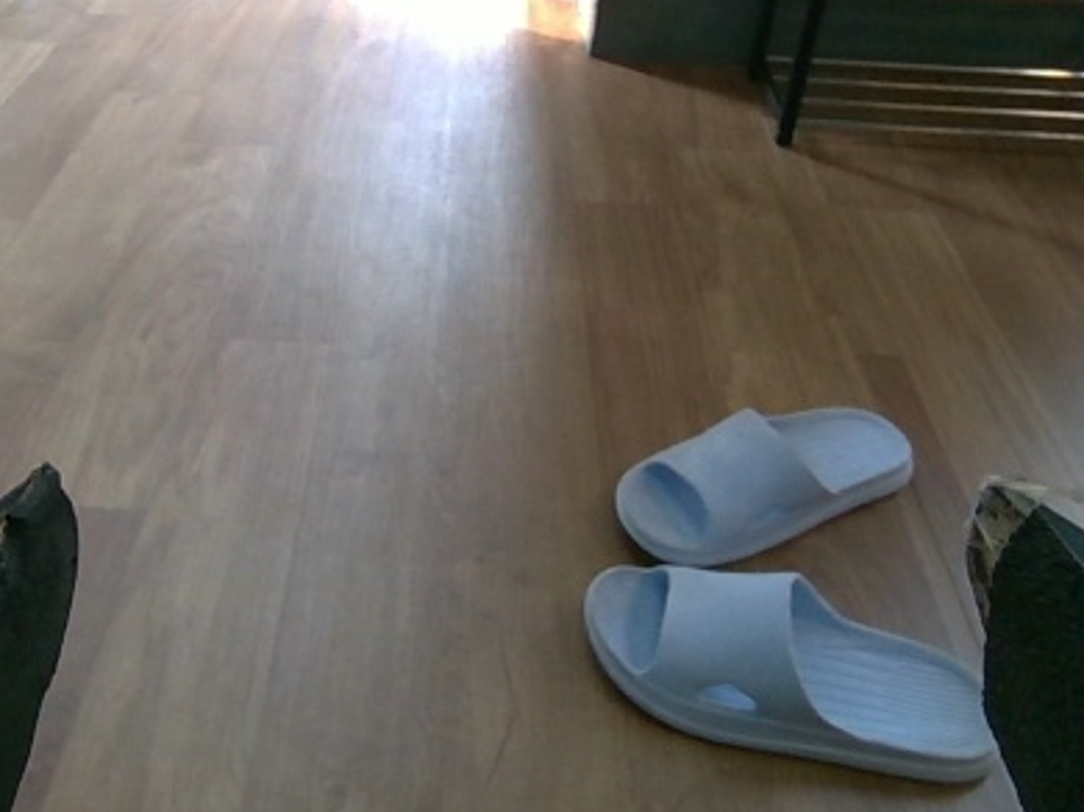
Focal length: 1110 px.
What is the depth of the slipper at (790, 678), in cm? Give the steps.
Physical size ~ 10.3 cm
Edges: (776, 753), (808, 583)
Apparent size = sqrt((808 - 776)**2 + (753 - 583)**2) = 173 px
Distance = focal length * physical size / apparent size = 1110 * 10.3 / 173 = 66.1 cm
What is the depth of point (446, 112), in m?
1.308
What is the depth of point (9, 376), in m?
0.895
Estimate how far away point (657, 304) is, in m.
0.976
